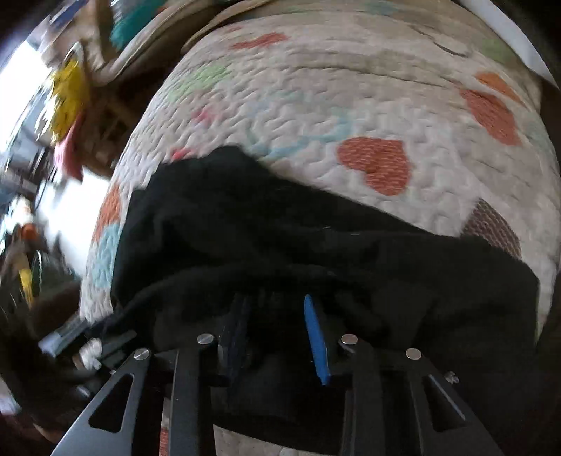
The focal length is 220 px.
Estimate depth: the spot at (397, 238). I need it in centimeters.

Approximately 12.4 cm.

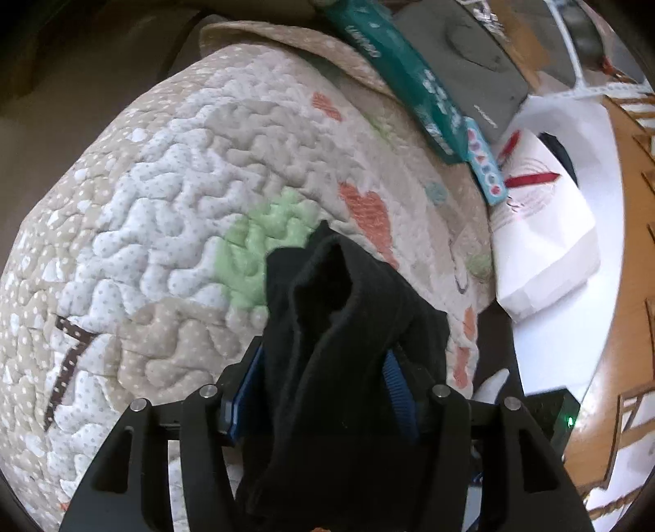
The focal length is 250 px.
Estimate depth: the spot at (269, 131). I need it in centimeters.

Approximately 15.9 cm.

